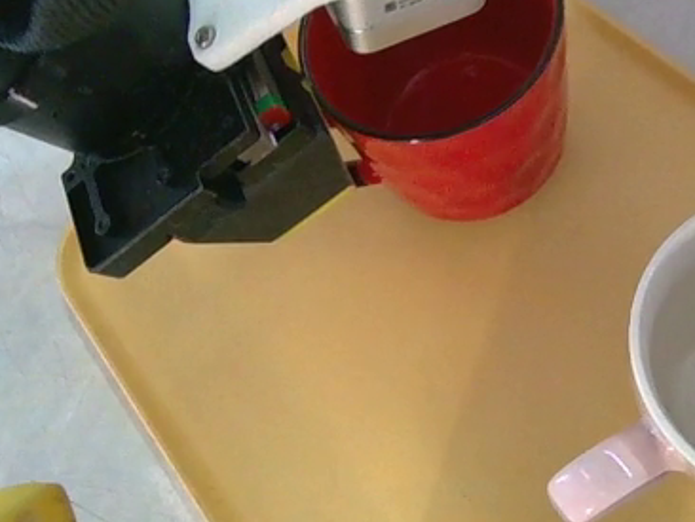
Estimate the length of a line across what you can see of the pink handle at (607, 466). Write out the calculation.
Physical span ≈ 1.5 cm
Endpoints: (595, 446), (625, 496)
Apparent span = √((625 - 595)² + (496 - 446)²) = 58 px
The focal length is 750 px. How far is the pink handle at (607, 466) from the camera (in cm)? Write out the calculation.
Distance = focal length · physical span / apparent span = 750 · 1.5 / 58 = 19.4 cm
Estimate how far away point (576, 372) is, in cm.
29.2
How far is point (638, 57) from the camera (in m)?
0.33
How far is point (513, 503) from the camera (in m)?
0.28
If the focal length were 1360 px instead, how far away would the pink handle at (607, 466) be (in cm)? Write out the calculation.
Distance = focal length · physical span / apparent span = 1360 · 1.5 / 58 = 35.2 cm
